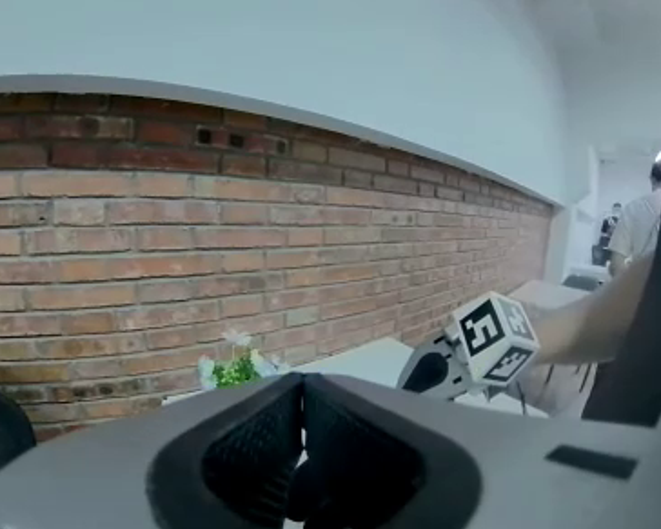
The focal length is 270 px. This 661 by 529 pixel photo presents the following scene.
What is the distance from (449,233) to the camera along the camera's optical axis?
119.4 centimetres

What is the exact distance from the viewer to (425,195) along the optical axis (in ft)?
3.408

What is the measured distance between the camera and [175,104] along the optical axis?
475 millimetres

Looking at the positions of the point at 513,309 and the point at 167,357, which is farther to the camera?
the point at 167,357

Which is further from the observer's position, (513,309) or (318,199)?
(318,199)

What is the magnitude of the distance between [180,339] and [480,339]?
24.04 inches

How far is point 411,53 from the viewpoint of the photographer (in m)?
0.673

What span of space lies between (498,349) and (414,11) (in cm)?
95.8

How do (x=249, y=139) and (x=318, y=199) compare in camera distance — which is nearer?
(x=249, y=139)

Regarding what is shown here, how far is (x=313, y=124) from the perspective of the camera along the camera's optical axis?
0.613 m

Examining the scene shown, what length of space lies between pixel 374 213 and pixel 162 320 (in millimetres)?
697

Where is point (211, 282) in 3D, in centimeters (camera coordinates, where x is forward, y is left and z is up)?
(61.4, 28.2, -4.7)

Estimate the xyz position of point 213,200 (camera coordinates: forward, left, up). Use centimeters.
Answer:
(57.7, 26.6, 14.5)

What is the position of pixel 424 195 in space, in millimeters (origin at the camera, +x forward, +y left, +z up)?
(1031, -366, 262)

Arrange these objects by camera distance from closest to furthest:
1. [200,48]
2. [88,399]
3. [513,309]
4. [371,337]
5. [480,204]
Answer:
[513,309] < [200,48] < [88,399] < [371,337] < [480,204]

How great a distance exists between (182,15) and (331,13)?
34.8cm

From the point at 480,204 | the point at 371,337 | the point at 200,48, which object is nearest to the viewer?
the point at 200,48

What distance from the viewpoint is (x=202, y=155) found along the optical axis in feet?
1.769

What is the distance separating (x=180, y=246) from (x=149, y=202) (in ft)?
0.388

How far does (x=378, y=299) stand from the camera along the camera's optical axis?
98.4 centimetres

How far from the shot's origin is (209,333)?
0.633 m

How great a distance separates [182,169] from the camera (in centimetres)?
52.0

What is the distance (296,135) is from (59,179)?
56.7 centimetres
